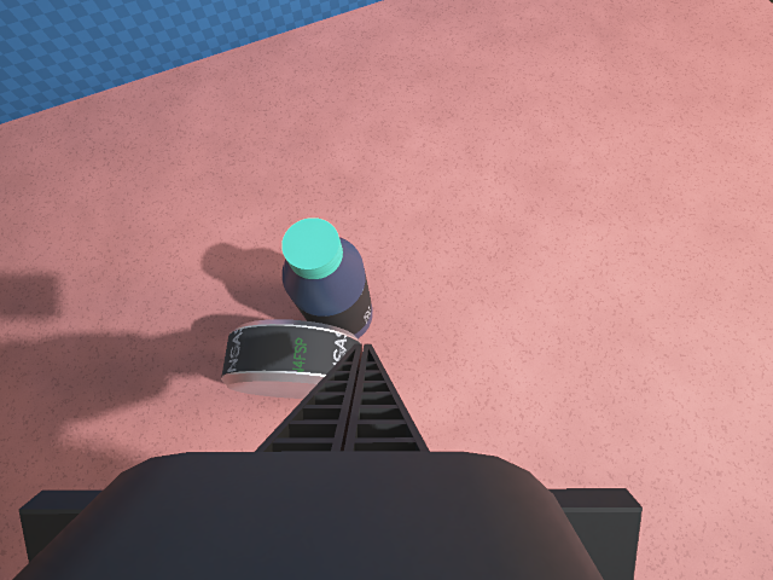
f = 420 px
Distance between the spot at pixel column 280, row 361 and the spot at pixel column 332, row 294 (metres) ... 0.046 m
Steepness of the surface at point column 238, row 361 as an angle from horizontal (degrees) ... 33 deg
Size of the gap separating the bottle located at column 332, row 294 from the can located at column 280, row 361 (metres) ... 0.006 m
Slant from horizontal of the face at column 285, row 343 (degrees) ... 7 deg
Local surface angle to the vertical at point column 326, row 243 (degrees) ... 90 deg
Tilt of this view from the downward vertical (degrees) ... 22 deg
